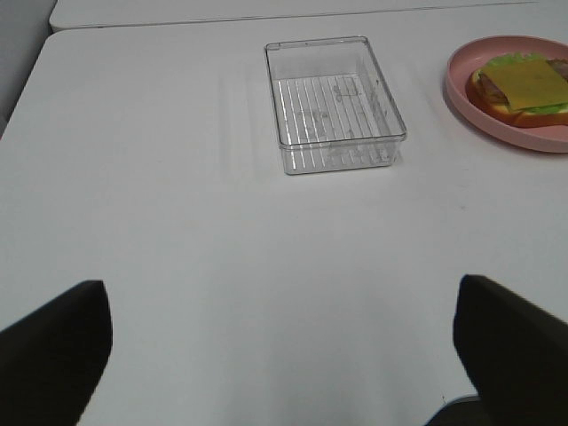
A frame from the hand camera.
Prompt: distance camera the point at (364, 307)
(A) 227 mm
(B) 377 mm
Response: (B)

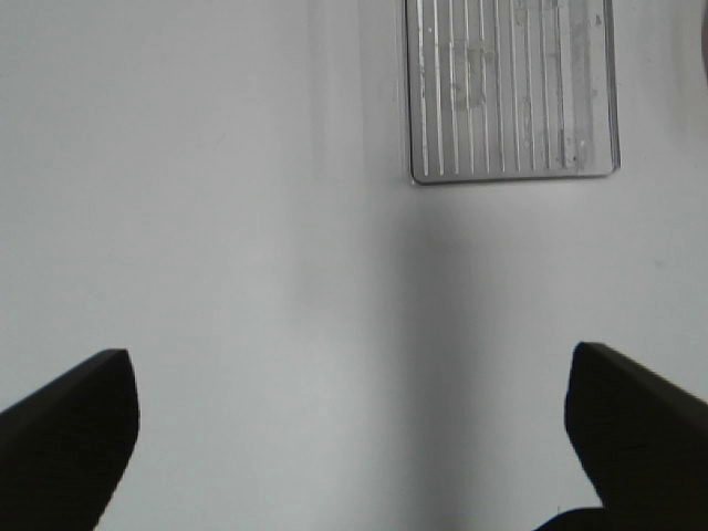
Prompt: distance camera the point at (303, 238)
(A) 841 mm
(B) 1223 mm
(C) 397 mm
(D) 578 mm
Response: (C)

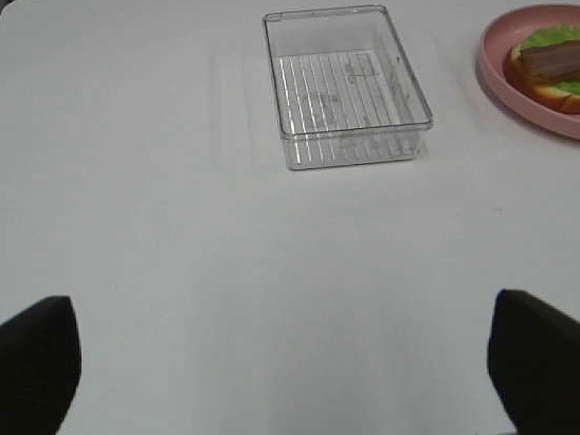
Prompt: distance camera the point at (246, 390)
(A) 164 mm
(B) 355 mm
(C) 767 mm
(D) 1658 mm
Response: (B)

